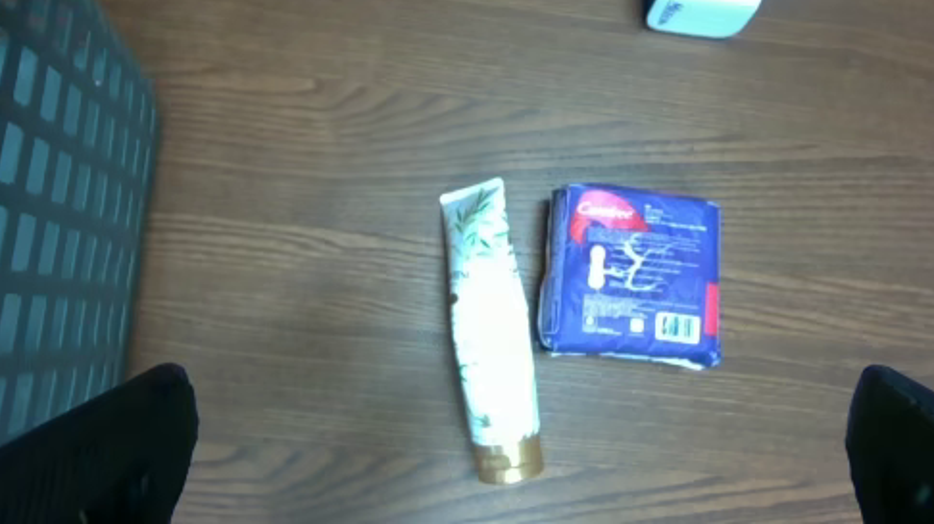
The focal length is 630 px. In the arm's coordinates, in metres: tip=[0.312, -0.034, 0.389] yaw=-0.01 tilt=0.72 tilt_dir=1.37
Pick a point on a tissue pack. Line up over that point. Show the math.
Tissue pack: at (631, 277)
Going straight down, the gripper lands at: (425, 351)
Offset right in the image ≈ 0.144 m
Offset up in the image ≈ 0.052 m
Image right, in the arm's axes = (cos(yaw), sin(yaw)) = (cos(-0.01), sin(-0.01)) = (1.000, -0.010)
Image up, in the arm's axes = (-sin(yaw), cos(yaw)) = (0.010, 1.000)
Move = offset right * image right + offset up * image up = 0.144 * (1.000, -0.010) + 0.052 * (0.010, 1.000) = (0.145, 0.051) m
Goal = tip + move = (0.312, -0.034) + (0.145, 0.051) = (0.457, 0.017) m
Distance to move = sqrt(0.145^2 + 0.051^2) = 0.154 m
Lined up to begin with (within 0.02 m)? 0.154 >= 0.02, so no
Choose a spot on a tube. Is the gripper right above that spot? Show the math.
Tube: at (491, 315)
Going straight down, the gripper lands at: (425, 351)
Offset right in the image ≈ 0.044 m
Offset up in the image ≈ 0.025 m
Image right, in the arm's axes = (cos(yaw), sin(yaw)) = (cos(-0.01), sin(-0.01)) = (1.000, -0.010)
Image up, in the arm's axes = (-sin(yaw), cos(yaw)) = (0.010, 1.000)
Move = offset right * image right + offset up * image up = 0.044 * (1.000, -0.010) + 0.025 * (0.010, 1.000) = (0.044, 0.025) m
Goal = tip + move = (0.312, -0.034) + (0.044, 0.025) = (0.356, -0.009) m
Distance to move = sqrt(0.044^2 + 0.025^2) = 0.051 m
Lined up (within 0.02 m)? 0.051 >= 0.02, so no
